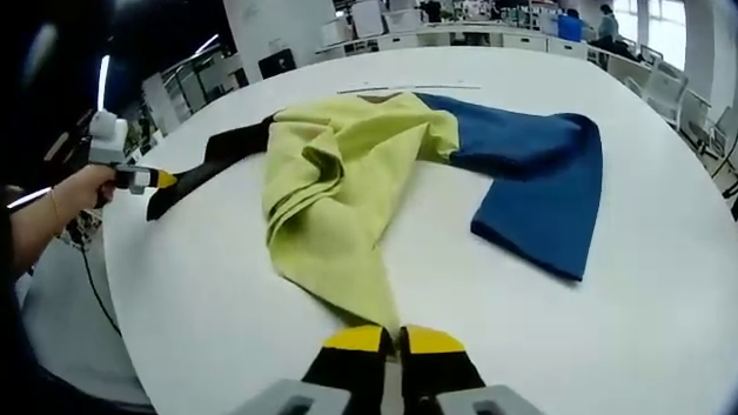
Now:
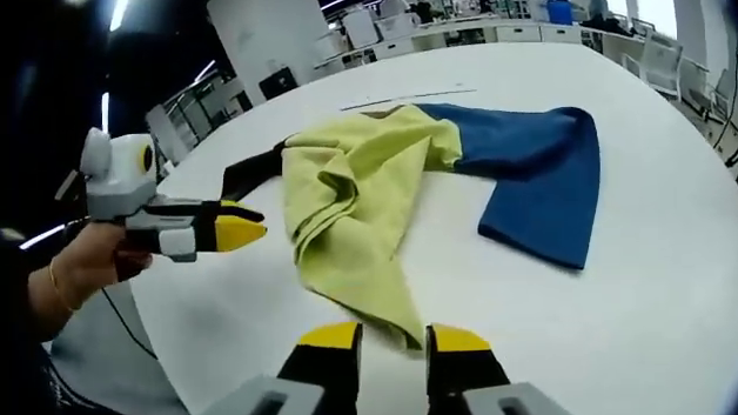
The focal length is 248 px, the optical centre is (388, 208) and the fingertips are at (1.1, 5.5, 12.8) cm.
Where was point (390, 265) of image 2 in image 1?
[371, 255]
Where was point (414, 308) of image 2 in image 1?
[392, 303]
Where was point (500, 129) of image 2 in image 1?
[500, 127]
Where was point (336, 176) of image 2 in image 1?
[322, 153]
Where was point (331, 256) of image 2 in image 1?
[307, 240]
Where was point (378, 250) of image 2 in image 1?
[360, 238]
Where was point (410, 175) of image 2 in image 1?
[401, 162]
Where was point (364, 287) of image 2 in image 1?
[340, 277]
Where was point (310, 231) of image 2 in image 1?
[287, 209]
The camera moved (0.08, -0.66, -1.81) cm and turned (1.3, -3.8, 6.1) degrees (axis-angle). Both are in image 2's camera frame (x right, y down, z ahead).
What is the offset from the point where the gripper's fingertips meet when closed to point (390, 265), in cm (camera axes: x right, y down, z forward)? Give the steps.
In image 1: (371, 255)
Lens distortion: small
Without the rotation = (371, 255) rotated by (-1.3, 3.8, -6.1) degrees = (393, 261)
Shift in y = 261 - 265 = -4 px, too small to triangulate
Estimated depth: about 17.0 cm
Right of the camera = (x - centre x) * depth / focal length = (390 - 388) * 17.0 / 248 = 0.1 cm
Down from the camera = (y - centre y) * depth / focal length = (265 - 208) * 17.0 / 248 = 3.9 cm
Offset = (right, down, depth) - fingertips = (0.1, 3.9, 17.0) - (1.1, 5.5, 12.8) = (-1.0, -1.6, 4.2) cm
Between the fingers? no
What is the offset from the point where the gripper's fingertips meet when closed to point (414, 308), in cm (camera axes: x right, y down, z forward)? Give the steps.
In image 1: (392, 303)
Lens distortion: small
Without the rotation = (392, 303) rotated by (-1.3, 3.8, -6.1) degrees = (419, 308)
Shift in x = 419 - 414 = 5 px, too small to triangulate
Estimated depth: about 14.6 cm
Right of the camera: about 1.6 cm
Down from the camera: about 6.2 cm
Offset = (right, down, depth) - fingertips = (1.6, 6.2, 14.6) - (1.1, 5.5, 12.8) = (0.5, 0.7, 1.8) cm
Between the fingers? no
